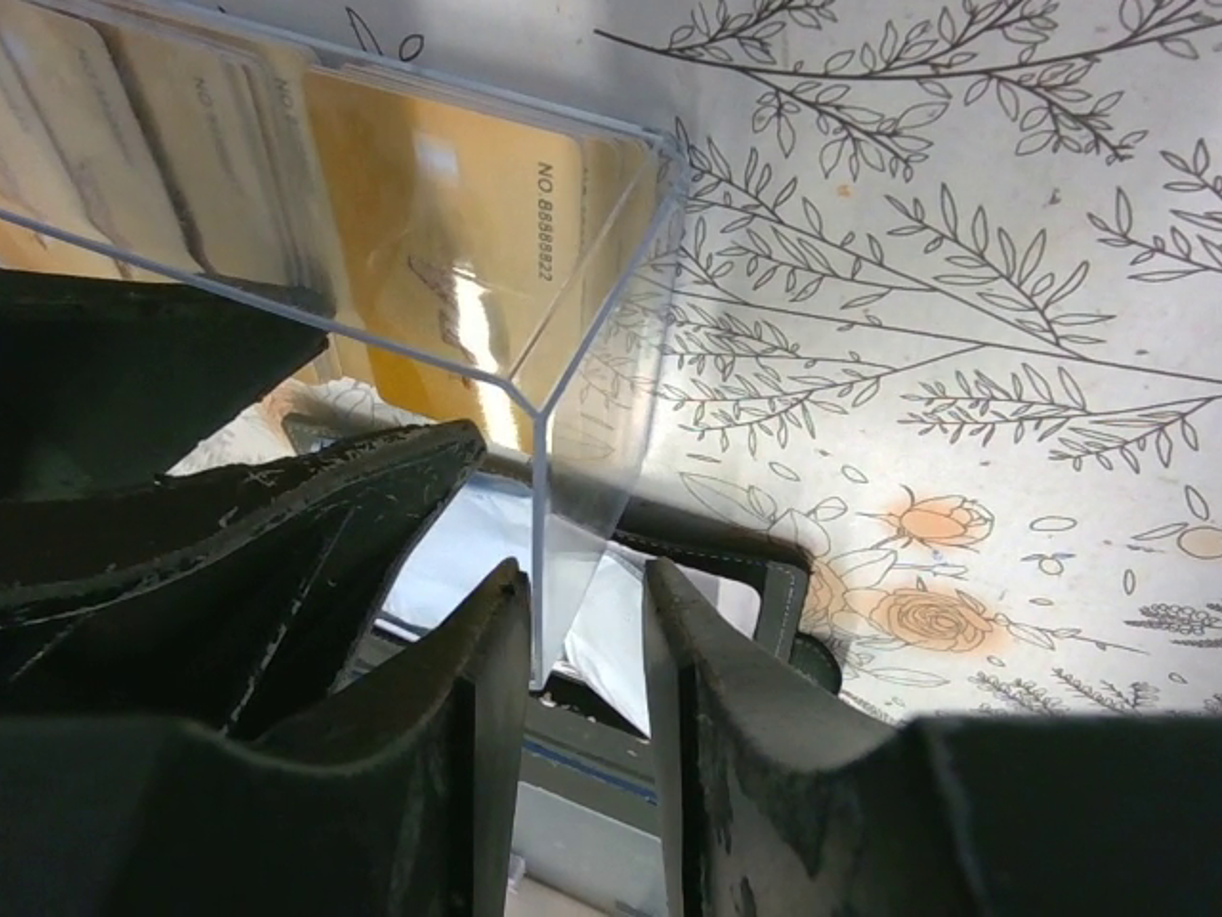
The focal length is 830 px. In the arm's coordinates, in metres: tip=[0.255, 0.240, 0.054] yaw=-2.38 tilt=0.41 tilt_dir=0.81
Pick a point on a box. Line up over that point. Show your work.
Box: pixel (140, 142)
Spot straight below the gripper: (680, 384)
Error right in the picture ≈ -0.122 m
Error up in the picture ≈ 0.036 m
Picture right, in the arm's axes = (cos(yaw), sin(yaw)) = (cos(-2.38), sin(-2.38)) = (-0.724, -0.690)
Picture up, in the arm's axes = (-sin(yaw), cos(yaw)) = (0.690, -0.724)
Move = error right × picture right + error up × picture up = -0.122 × (-0.724, -0.690) + 0.036 × (0.690, -0.724) = (0.113, 0.058) m
Target = tip + move = (0.255, 0.240) + (0.113, 0.058) = (0.368, 0.298) m
Distance to move = √(0.113² + 0.058²) = 0.127 m
Lined up before moving (within 0.02 m)? 0.127 ≥ 0.02, so no
